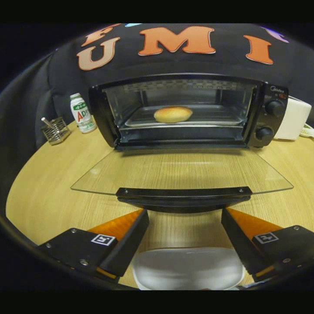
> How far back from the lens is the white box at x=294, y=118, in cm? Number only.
21.7
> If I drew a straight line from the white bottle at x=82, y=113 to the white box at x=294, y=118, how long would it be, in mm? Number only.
642
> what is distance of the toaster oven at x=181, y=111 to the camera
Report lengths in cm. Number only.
24.8
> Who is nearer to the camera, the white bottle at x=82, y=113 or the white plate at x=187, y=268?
white plate
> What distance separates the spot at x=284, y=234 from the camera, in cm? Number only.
5.2
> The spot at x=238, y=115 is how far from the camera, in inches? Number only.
9.7
